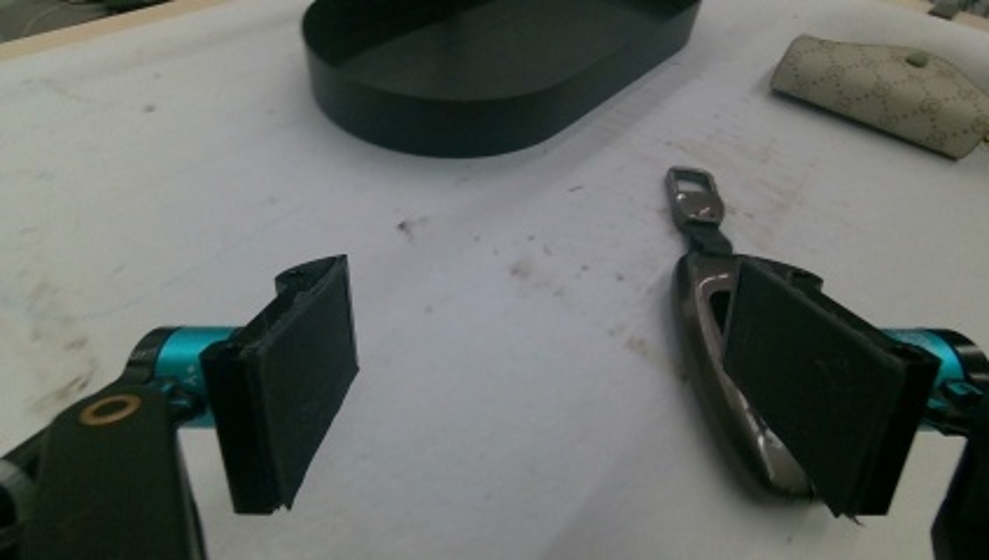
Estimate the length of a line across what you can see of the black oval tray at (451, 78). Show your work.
True size ≈ 18.0 cm
Edge pixels: (311, 78), (635, 78)
Size in pixels = 635 - 311 = 324 px
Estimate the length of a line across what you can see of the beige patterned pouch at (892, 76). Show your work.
True size ≈ 4.9 cm
Edge pixels: (874, 125), (904, 47)
Size in pixels = sqrt((904 - 874)^2 + (125 - 47)^2) = 84 px
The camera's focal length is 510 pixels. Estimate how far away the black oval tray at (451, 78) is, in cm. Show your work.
Distance = focal length * true size / size in pixels = 510 * 18.0 / 324 = 28.3 cm
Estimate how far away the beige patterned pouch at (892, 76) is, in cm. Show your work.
Distance = focal length * true size / size in pixels = 510 * 4.9 / 84 = 29.8 cm
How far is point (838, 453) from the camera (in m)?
0.07
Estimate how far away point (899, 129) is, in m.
0.28
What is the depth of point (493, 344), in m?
0.17
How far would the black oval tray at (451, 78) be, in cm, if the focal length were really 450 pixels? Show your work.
Distance = focal length * true size / size in pixels = 450 * 18.0 / 324 = 25.0 cm
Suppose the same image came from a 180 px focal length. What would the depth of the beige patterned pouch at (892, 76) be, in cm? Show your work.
Distance = focal length * true size / size in pixels = 180 * 4.9 / 84 = 10.5 cm
